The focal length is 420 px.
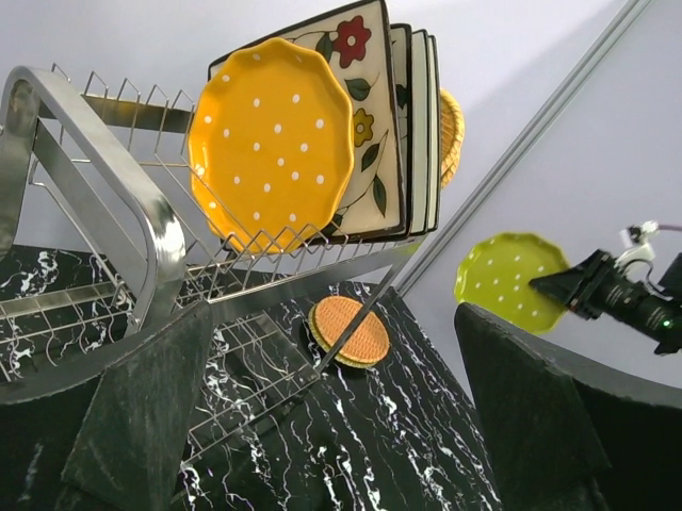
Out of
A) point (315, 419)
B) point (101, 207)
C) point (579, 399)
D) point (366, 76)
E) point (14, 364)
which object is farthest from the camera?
point (315, 419)

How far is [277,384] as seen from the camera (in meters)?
0.713

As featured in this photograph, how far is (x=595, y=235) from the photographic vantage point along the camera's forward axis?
844 millimetres

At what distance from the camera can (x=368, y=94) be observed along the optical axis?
14.81 inches

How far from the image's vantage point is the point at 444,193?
1.010m

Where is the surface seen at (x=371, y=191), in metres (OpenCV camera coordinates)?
(0.026, -0.062, 0.380)

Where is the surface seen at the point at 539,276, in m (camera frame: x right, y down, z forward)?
(0.332, 0.028, 0.697)

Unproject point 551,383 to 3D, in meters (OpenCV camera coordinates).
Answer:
(0.042, 0.025, 0.083)

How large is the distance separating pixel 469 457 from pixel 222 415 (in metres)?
0.508

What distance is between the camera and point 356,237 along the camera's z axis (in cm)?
37.9

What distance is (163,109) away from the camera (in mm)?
426

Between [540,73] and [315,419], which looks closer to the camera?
[315,419]

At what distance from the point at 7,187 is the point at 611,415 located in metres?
0.419

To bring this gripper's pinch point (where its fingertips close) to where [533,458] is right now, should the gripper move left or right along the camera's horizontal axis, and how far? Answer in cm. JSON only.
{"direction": "right", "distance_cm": 4.4}

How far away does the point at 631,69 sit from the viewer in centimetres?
82.5

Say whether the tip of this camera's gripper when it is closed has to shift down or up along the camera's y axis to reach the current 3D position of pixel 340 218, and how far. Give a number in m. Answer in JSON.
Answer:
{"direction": "up", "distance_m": 0.058}

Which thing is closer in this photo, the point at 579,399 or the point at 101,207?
the point at 579,399

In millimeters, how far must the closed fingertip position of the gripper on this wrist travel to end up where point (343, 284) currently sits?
915

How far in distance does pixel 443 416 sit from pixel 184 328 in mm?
865

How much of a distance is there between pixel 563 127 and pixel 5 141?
3.220ft

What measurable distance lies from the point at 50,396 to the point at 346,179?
0.297 meters

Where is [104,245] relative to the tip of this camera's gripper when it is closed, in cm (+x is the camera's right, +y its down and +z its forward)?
(-15.6, -2.9, 12.6)

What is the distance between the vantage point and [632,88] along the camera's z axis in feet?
2.691

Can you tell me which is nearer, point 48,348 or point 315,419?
point 48,348

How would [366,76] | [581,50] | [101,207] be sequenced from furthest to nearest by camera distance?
[581,50] → [366,76] → [101,207]

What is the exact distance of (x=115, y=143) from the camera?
0.805 feet

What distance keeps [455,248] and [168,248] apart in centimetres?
95.4
